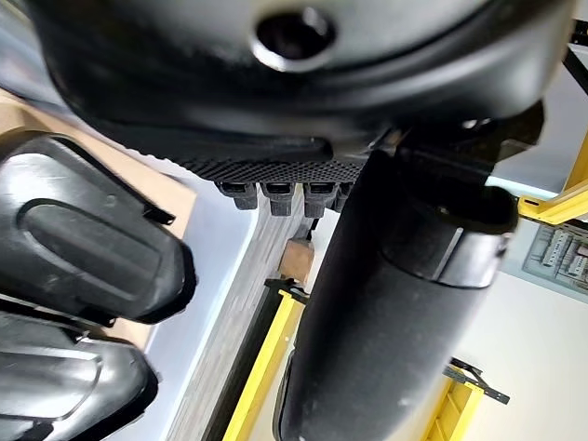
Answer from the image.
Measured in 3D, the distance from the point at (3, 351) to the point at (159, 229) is 17 cm.
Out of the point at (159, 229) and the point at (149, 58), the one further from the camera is the point at (159, 229).
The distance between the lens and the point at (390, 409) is 7 cm.
